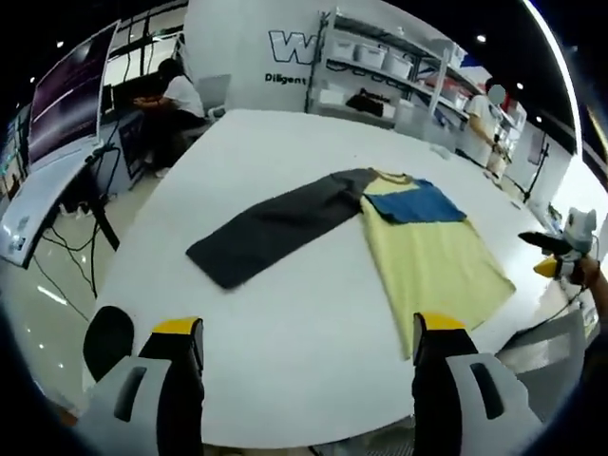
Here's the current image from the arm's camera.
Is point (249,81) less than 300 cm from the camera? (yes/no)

yes

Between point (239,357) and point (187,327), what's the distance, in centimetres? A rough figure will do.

Roughly 14 cm in a straight line.

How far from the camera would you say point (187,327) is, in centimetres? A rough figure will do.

Its depth is about 8 cm.

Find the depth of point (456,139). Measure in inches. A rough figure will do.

About 40 in.

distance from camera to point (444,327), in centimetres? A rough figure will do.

About 8 cm from the camera.

